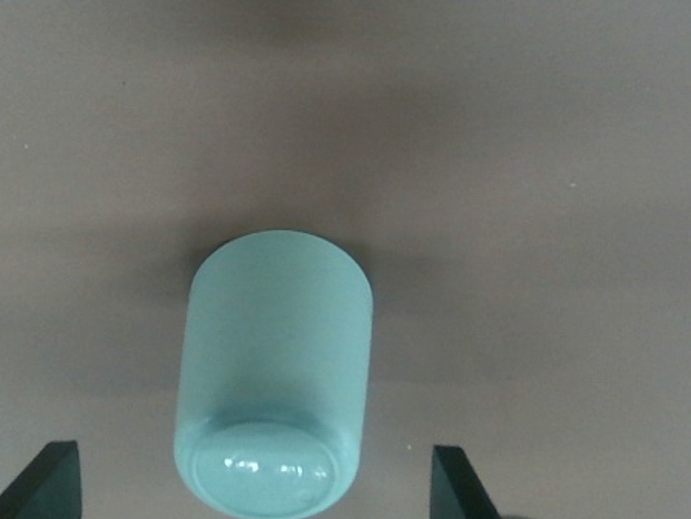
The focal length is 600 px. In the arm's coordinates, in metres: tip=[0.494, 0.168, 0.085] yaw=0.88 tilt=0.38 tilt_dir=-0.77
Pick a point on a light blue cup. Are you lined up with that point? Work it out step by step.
Light blue cup: at (275, 356)
Where the gripper would land: (264, 437)
Offset right in the picture: about 0.003 m
Offset up in the picture: about 0.014 m
Picture right, in the arm's axes = (cos(yaw), sin(yaw)) = (cos(0.88), sin(0.88)) = (0.637, 0.771)
Picture up, in the arm's axes = (-sin(yaw), cos(yaw)) = (-0.771, 0.637)
Move = offset right * picture right + offset up * picture up = 0.003 * (0.637, 0.771) + 0.014 * (-0.771, 0.637) = (-0.009, 0.011) m
Goal = tip + move = (0.494, 0.168) + (-0.009, 0.011) = (0.485, 0.179) m
Distance to move = sqrt((-0.009)^2 + 0.011^2) = 0.014 m
Lined up (within 0.02 m)? 0.014 < 0.02, so yes
